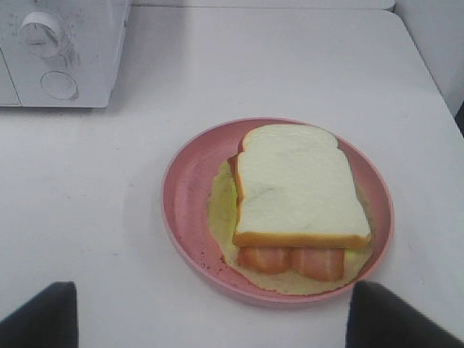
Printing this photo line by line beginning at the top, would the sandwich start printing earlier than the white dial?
no
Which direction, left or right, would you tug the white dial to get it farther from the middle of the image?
left
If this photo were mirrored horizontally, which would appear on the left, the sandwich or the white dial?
the sandwich
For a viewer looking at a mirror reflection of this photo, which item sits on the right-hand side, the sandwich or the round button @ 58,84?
the round button
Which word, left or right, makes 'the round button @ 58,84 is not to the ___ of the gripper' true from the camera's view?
right
